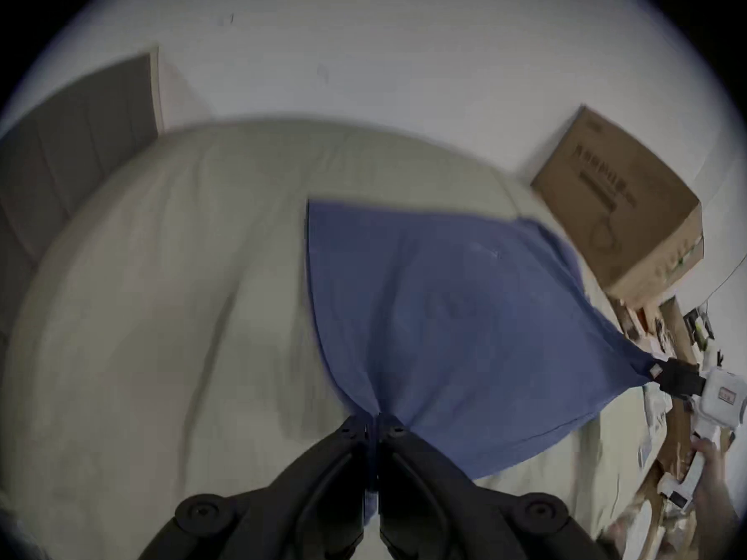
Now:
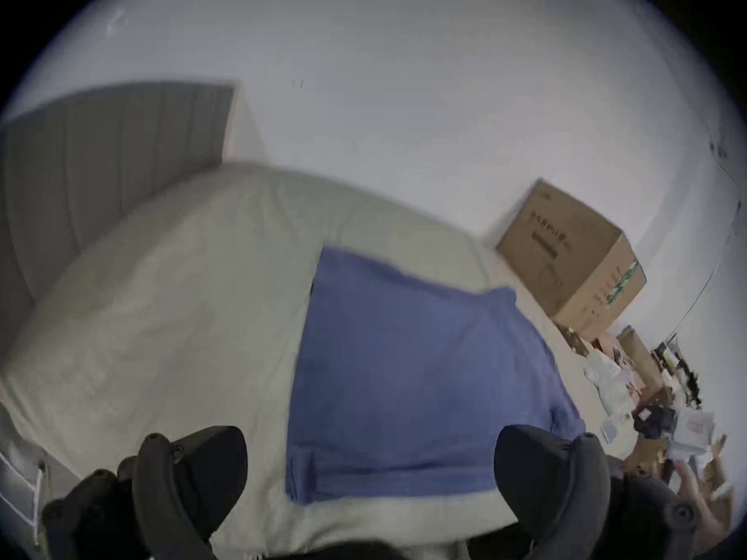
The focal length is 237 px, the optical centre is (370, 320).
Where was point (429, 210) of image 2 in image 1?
[441, 135]
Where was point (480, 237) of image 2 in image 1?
[509, 171]
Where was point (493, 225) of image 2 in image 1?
[527, 157]
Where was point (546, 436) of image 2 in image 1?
on the gripper
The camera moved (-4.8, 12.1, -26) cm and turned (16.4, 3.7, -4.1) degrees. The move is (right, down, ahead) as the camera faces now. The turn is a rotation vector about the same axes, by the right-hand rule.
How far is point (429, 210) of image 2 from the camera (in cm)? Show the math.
Match in image 1: (441, 135)
Lens distortion: too large to triangulate
Depth ≈ 108.3 cm
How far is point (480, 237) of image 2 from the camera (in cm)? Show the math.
Match in image 1: (509, 171)
Lens distortion: too large to triangulate
Depth ≈ 119.2 cm
